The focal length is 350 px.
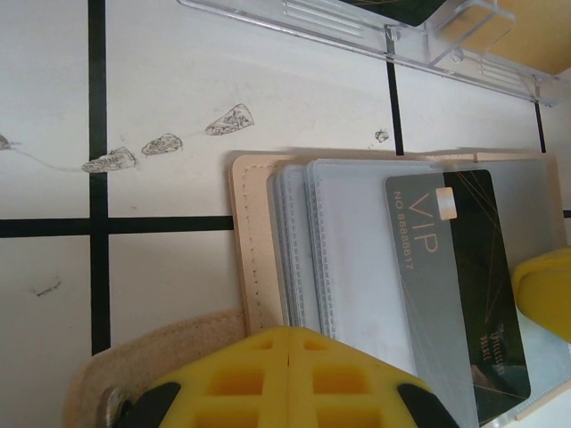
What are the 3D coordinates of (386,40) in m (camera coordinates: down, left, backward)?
(-0.067, -0.040, -0.134)

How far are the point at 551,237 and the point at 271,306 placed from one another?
0.14 metres

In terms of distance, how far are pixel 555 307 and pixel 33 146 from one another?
0.15 meters

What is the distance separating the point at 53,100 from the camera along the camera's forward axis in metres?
0.08

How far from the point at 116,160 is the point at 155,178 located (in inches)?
0.40

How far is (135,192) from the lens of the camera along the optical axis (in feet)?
0.29

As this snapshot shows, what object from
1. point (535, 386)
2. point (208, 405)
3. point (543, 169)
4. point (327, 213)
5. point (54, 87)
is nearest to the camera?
point (208, 405)

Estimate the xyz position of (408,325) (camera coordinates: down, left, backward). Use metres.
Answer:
(0.034, -0.039, -0.110)

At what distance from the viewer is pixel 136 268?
86 millimetres

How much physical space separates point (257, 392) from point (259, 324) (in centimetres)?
2.3

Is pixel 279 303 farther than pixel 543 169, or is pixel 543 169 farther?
pixel 543 169

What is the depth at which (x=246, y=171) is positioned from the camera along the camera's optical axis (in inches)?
3.97

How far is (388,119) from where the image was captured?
0.13 m

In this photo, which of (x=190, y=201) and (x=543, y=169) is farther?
(x=543, y=169)

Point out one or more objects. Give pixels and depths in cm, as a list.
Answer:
- white tiled table (161, 89): 9.4 cm
- dark grey plastic credit card (464, 295): 12.2 cm
- flat tan-brown bifold card holder (254, 268): 9.6 cm

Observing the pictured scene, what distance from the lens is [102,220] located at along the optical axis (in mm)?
84

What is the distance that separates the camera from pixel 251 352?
7.6 centimetres

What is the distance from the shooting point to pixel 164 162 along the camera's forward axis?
92mm
